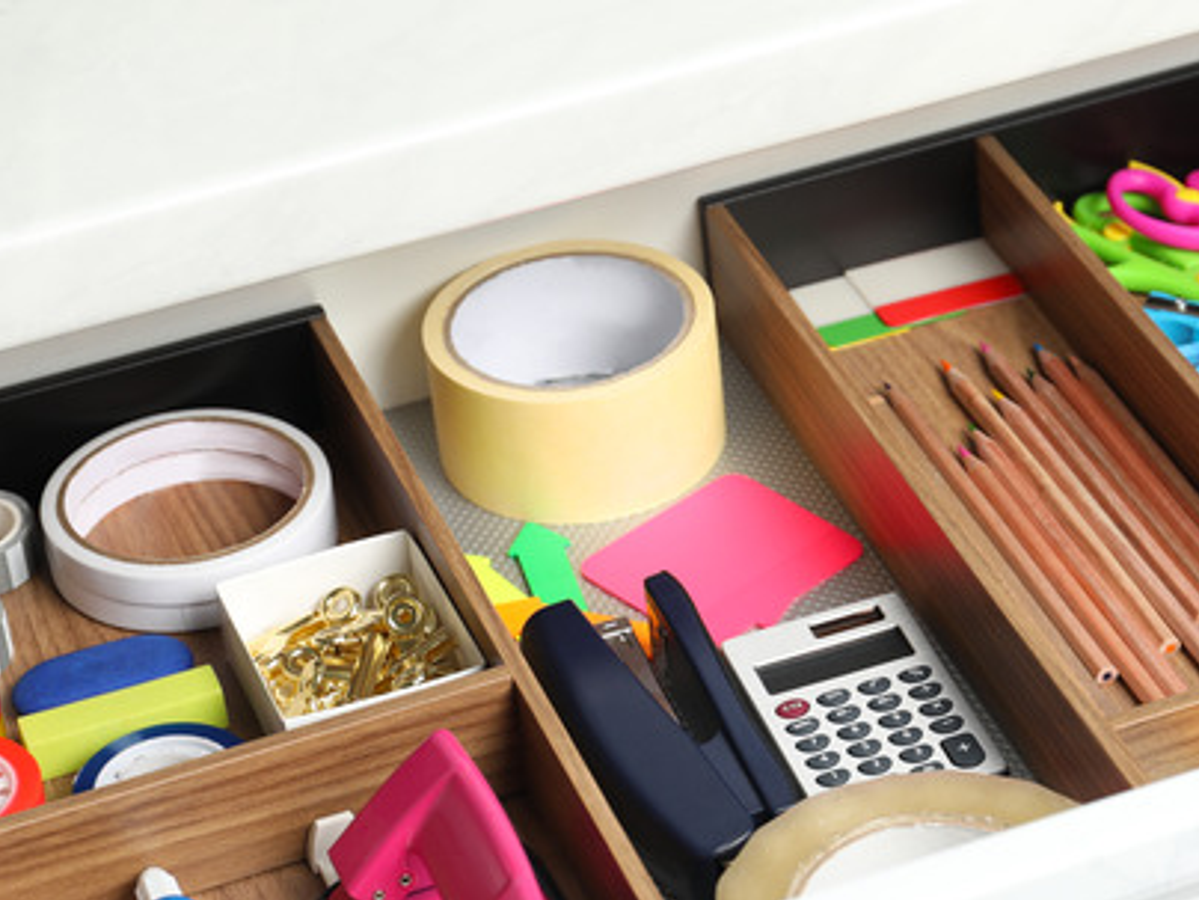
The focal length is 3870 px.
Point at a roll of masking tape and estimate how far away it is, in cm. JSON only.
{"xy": [874, 833], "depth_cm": 113.7}
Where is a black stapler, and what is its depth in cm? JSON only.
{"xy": [660, 744], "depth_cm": 115.2}
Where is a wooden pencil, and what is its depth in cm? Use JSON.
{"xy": [1161, 494], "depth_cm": 125.8}
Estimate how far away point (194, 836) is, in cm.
115.7
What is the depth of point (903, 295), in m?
1.356
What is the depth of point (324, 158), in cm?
112.6
